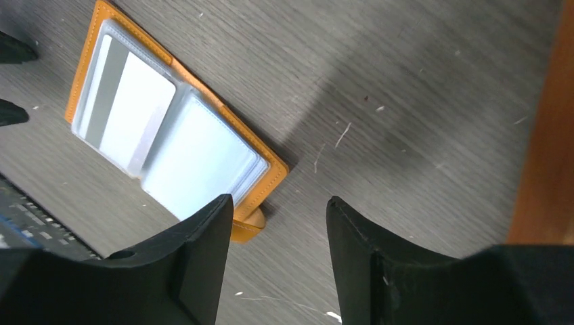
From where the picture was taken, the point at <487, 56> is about 129 mm away.
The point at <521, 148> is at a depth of 139 mm.
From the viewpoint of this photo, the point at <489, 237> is 161 mm away.
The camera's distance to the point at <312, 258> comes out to 210 mm.
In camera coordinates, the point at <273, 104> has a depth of 172 mm.
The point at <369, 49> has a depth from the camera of 143 mm.
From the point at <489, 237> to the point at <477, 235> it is 6 mm.
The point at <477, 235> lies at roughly 163 mm from the camera.
